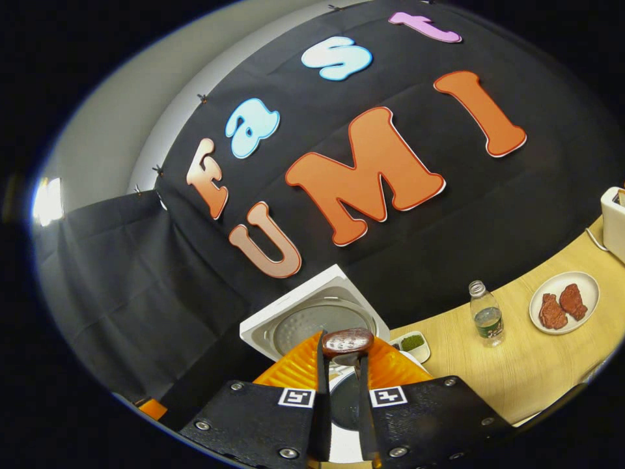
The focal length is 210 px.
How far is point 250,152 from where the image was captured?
65.5 cm

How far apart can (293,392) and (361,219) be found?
21.44 inches

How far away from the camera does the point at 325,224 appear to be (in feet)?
2.064

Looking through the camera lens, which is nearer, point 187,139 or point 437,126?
point 437,126

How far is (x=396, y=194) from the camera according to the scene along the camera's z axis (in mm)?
504

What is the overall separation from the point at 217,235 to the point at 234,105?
2.123 feet

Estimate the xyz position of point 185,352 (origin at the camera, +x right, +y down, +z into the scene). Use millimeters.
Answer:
(-526, 513, 587)

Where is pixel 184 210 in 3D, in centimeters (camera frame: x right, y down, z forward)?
(-68.9, -14.5, 96.1)

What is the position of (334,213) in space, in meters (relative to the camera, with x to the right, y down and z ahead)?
(0.064, -0.069, 0.598)

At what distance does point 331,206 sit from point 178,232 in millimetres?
896

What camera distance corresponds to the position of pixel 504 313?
32.7cm

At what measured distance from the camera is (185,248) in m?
0.962

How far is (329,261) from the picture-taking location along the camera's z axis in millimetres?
674

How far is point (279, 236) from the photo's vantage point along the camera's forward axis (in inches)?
28.61

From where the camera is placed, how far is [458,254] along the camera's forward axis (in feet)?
1.574

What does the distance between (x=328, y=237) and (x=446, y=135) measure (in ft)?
1.569

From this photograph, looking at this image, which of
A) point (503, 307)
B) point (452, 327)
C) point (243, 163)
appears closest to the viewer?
point (503, 307)

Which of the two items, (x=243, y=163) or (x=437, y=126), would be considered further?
(x=243, y=163)

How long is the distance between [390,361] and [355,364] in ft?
0.084

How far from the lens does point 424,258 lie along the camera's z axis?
1.743ft

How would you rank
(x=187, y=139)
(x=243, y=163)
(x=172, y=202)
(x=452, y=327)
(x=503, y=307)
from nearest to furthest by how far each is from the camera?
(x=503, y=307)
(x=452, y=327)
(x=243, y=163)
(x=187, y=139)
(x=172, y=202)

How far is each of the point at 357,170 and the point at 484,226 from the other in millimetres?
392

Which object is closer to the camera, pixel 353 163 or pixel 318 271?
pixel 353 163
